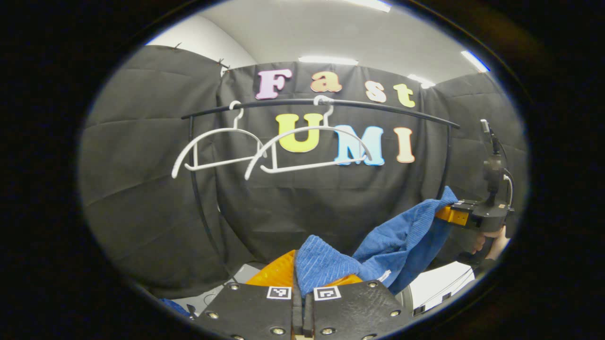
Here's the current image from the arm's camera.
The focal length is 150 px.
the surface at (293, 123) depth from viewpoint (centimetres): 101.3
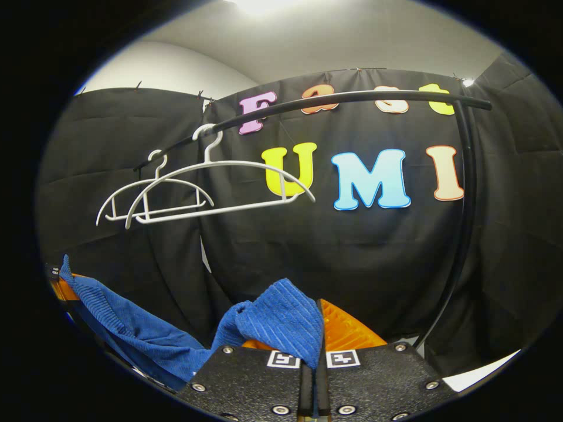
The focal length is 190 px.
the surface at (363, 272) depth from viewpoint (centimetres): 76.2
